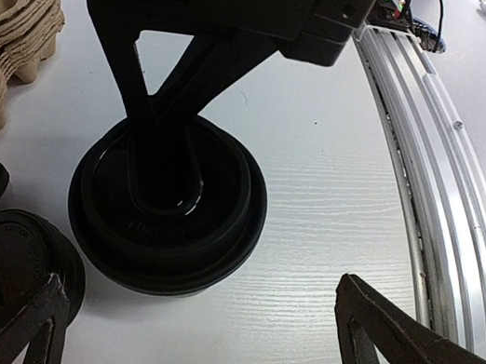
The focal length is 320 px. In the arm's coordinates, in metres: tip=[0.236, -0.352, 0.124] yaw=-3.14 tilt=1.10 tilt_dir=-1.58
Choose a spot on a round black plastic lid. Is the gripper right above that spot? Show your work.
Round black plastic lid: pixel (10, 252)
Where the gripper would land: (198, 323)
Error right in the picture ≈ -0.120 m
Error up in the picture ≈ 0.027 m
Picture right, in the arm's axes = (cos(yaw), sin(yaw)) = (cos(-3.14), sin(-3.14)) = (-1.000, -0.002)
Picture up, in the arm's axes = (-sin(yaw), cos(yaw)) = (0.002, -1.000)
Move = error right × picture right + error up × picture up = -0.120 × (-1.000, -0.002) + 0.027 × (0.002, -1.000) = (0.120, -0.027) m
New position = tip + move = (0.236, -0.352) + (0.120, -0.027) = (0.356, -0.379) m
Distance to move = √(0.120² + (-0.027)²) = 0.123 m
Lined up (within 0.02 m)? 0.123 ≥ 0.02, so no
